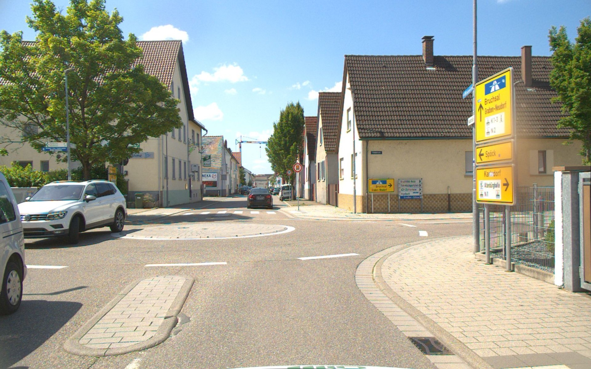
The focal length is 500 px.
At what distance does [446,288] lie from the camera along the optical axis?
723 centimetres

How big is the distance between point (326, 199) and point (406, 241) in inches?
1082

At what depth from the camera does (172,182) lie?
4173 centimetres

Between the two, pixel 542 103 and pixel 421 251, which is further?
pixel 542 103

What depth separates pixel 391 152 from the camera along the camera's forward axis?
26343 mm

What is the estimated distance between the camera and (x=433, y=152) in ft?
87.1

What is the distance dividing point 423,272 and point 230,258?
4039mm

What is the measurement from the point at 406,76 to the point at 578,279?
77.2 feet

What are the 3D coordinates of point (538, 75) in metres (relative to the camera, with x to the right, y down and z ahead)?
(14.37, -6.14, 30.03)

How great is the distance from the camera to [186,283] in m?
7.63

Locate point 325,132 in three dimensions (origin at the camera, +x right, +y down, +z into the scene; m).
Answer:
(2.12, -3.91, 41.10)

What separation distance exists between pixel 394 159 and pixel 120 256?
1802cm

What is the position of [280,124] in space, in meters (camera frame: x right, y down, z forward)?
(-2.14, -5.81, 53.06)

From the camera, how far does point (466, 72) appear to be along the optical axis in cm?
2983

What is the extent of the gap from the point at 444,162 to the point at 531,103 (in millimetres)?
6732

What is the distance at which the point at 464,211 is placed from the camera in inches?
1028

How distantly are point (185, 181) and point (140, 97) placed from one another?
987 inches

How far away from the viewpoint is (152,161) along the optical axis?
126 feet

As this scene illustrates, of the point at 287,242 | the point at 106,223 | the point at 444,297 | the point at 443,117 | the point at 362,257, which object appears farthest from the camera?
the point at 443,117

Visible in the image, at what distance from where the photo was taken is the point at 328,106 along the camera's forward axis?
42846 mm

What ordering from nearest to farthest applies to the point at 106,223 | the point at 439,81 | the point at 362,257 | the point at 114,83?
the point at 362,257, the point at 106,223, the point at 114,83, the point at 439,81

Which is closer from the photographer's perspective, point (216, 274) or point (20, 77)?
point (216, 274)

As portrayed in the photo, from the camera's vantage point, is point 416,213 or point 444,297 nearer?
point 444,297
